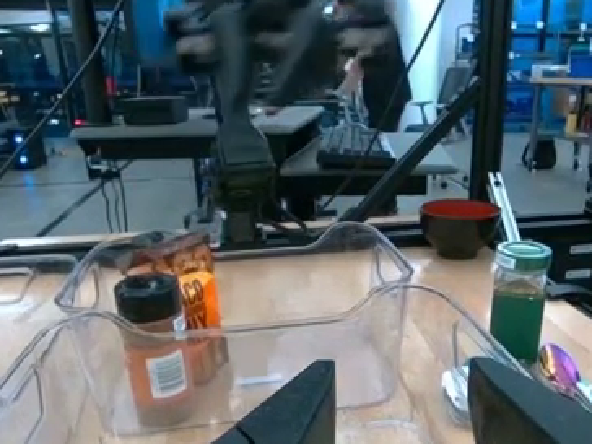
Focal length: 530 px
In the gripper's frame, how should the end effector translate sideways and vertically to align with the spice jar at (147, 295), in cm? left: 15.0 centimetres; down: 7.5 centimetres
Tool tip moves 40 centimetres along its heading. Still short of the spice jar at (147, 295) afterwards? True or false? false
